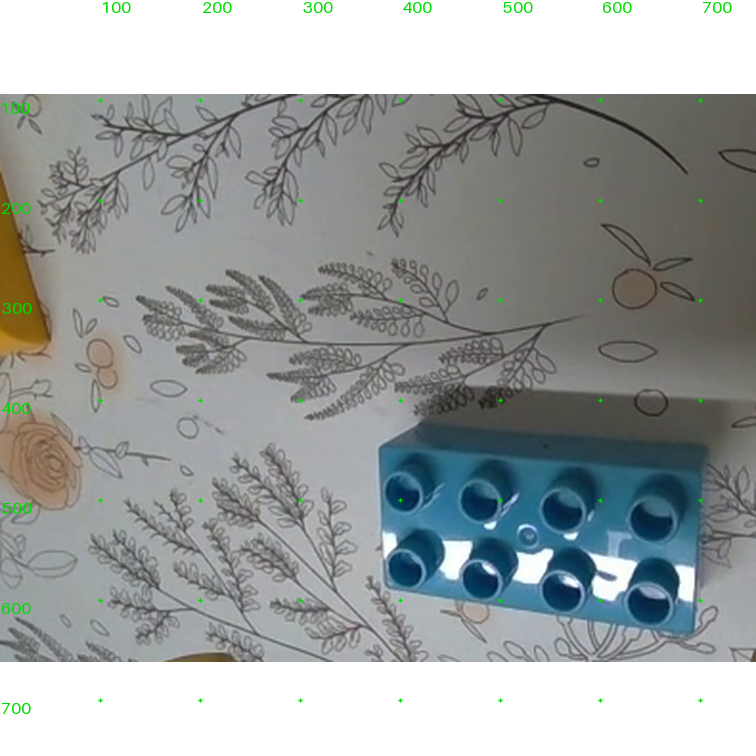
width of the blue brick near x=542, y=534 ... 4 cm
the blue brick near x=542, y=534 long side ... 6 cm
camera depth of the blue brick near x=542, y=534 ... 14 cm
